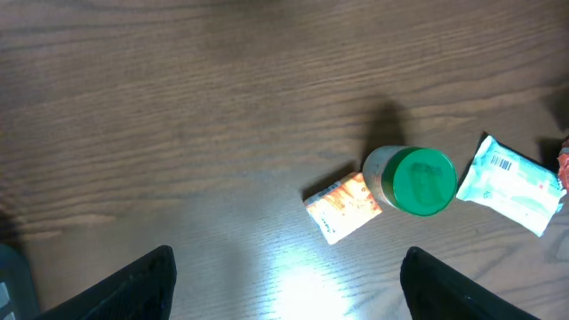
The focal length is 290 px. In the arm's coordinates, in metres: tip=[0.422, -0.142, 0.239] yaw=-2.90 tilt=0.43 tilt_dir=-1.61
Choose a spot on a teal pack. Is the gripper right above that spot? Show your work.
Teal pack: pixel (510, 185)
Spot straight below the gripper: (259, 179)
Offset right in the image ≈ 0.305 m
Offset up in the image ≈ -0.007 m
Image right, in the arm's axes = (cos(yaw), sin(yaw)) = (cos(-2.90), sin(-2.90)) = (-0.971, -0.239)
Image up, in the arm's axes = (-sin(yaw), cos(yaw)) = (0.239, -0.971)
Move = offset right × image right + offset up × image up = 0.305 × (-0.971, -0.239) + (-0.007) × (0.239, -0.971) = (-0.298, -0.066) m
Goal = tip + move = (0.422, -0.142) + (-0.298, -0.066) = (0.124, -0.208) m
Distance to move = √((-0.298)² + (-0.066)²) = 0.305 m
Lined up (within 0.02 m)? 0.305 ≥ 0.02, so no
